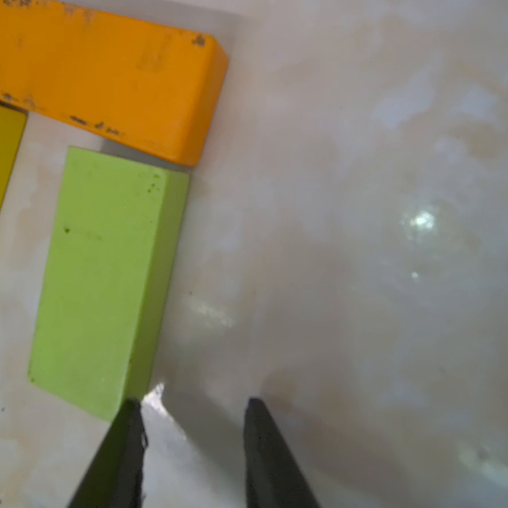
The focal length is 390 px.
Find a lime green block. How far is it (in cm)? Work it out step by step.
Position in the image: (121, 199)
Edge pixels: (80, 407), (129, 161)
Size in the image = sqrt((129 - 80)**2 + (407 - 161)**2) = 251 px
Actual size ~ 5.9 cm
Depth = focal length * actual size / size in the image = 390 * 5.9 / 251 = 9.2 cm
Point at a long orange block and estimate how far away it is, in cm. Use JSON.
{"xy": [125, 77], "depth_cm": 9.4}
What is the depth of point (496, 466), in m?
0.081
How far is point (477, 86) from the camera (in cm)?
8.3
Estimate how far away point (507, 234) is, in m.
0.081
